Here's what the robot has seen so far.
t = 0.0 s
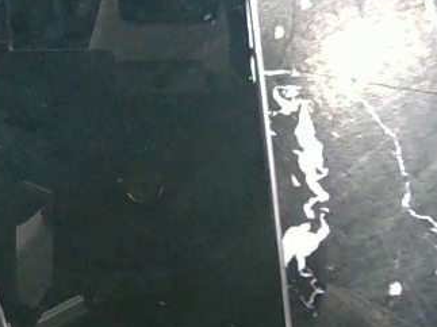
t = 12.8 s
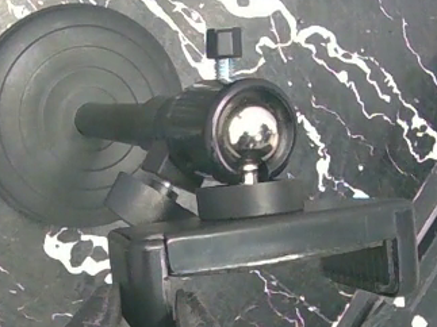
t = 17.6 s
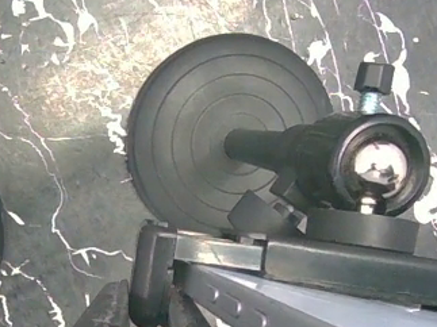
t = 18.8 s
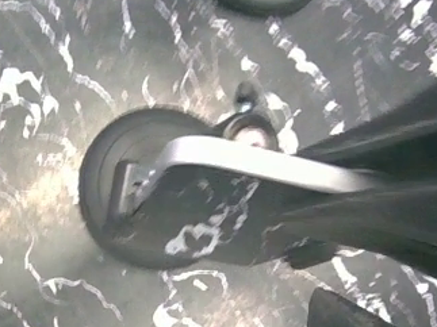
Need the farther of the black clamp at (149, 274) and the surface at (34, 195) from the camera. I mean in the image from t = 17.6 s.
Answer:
My answer is the surface at (34, 195).
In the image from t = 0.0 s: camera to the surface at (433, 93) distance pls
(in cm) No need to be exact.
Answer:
Approximately 15 cm.
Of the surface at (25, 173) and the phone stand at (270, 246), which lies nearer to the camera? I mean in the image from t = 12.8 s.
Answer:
The phone stand at (270, 246), by the look of it.
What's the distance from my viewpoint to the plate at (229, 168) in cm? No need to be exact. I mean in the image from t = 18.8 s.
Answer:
About 15 cm from the camera.
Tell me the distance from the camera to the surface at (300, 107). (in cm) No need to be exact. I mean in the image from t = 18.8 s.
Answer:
Depth: 45 cm.
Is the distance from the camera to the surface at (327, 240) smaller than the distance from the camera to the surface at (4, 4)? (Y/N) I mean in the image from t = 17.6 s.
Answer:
Y
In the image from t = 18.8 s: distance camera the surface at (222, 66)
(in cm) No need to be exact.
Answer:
Roughly 44 cm from the viewpoint.
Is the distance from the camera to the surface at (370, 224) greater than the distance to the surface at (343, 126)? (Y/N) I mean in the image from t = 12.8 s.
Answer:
N
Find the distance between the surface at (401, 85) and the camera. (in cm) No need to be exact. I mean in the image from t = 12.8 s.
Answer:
Roughly 41 cm.
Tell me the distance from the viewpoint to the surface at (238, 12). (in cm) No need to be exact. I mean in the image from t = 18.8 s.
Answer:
Its depth is about 45 cm.
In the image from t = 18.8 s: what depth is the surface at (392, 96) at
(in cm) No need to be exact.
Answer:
Maybe 48 cm.
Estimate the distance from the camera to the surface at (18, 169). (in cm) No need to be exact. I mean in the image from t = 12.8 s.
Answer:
Somewhere near 28 cm.
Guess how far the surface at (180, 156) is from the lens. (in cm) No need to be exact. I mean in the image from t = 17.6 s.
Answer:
About 32 cm from the camera.
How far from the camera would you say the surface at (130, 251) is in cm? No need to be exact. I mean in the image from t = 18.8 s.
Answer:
It's about 40 cm away.
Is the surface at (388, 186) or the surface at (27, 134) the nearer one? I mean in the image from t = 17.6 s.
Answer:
I'd say the surface at (388, 186).
